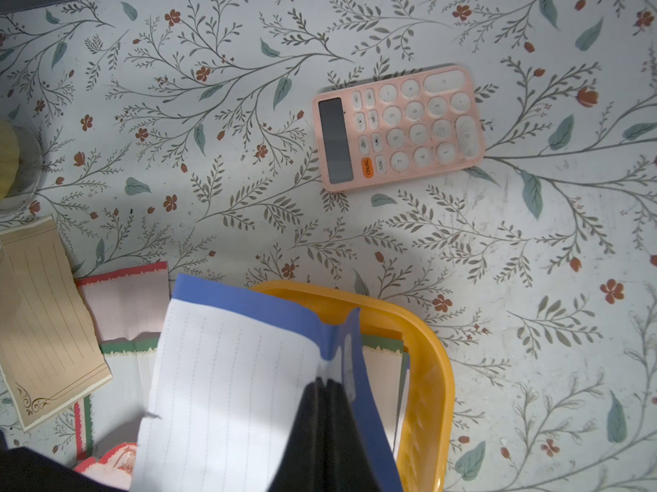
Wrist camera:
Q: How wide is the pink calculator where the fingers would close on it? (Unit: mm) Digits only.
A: 85
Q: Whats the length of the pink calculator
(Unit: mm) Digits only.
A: 140
